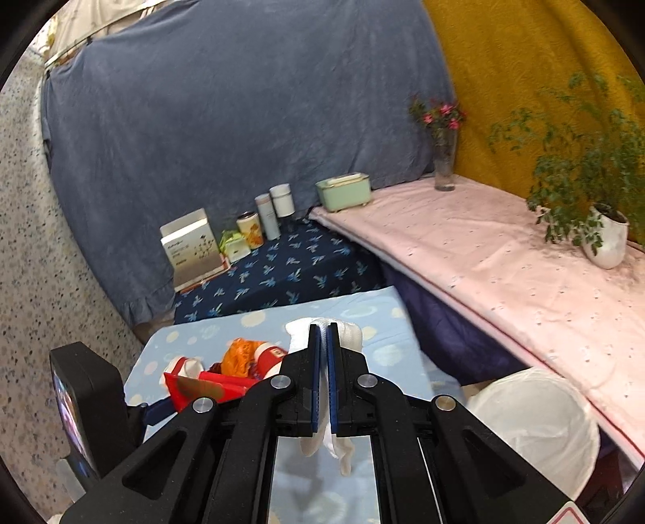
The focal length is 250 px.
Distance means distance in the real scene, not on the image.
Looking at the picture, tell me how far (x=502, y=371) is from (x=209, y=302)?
0.901 metres

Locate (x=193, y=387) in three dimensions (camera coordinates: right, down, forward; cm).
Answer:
(-10.8, 9.6, 17.1)

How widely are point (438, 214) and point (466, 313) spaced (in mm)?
456

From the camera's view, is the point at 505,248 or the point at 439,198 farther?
the point at 439,198

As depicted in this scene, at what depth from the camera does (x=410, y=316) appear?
2.779ft

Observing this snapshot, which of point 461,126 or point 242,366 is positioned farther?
point 461,126

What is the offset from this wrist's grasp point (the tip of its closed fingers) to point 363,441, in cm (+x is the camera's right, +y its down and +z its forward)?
(5.2, 19.5, 15.1)

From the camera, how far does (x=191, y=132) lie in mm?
727

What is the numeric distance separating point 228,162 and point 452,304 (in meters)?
0.887

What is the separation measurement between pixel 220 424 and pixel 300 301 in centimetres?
74.3

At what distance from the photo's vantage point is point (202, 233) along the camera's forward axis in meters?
0.910

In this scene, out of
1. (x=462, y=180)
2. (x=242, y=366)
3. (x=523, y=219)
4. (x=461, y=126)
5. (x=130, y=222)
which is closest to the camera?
(x=242, y=366)

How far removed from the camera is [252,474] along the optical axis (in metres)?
0.042

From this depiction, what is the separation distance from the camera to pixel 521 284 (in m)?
0.401

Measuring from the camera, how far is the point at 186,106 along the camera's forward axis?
26.25 inches

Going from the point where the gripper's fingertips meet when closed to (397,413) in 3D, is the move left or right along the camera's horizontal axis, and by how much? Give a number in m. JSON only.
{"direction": "right", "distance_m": 0.020}

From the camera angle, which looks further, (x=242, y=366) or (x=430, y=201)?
(x=430, y=201)

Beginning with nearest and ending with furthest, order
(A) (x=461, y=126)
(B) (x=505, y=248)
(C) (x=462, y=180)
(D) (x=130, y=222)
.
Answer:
1. (B) (x=505, y=248)
2. (D) (x=130, y=222)
3. (A) (x=461, y=126)
4. (C) (x=462, y=180)

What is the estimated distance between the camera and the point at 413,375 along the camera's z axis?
1.162ft

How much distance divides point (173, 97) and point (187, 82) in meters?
0.075

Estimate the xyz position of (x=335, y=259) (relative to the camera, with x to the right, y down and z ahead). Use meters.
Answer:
(0.036, -0.037, 0.814)

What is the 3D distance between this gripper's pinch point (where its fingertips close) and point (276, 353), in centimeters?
30.7

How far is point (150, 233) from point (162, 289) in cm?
24.1

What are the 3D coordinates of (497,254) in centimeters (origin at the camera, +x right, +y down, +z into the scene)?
(42.3, -4.0, 50.3)

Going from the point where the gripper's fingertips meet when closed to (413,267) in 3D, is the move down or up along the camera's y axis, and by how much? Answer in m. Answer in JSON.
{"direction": "up", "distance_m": 0.046}

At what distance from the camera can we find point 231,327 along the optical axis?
1.809 feet

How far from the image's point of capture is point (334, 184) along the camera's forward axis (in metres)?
0.886
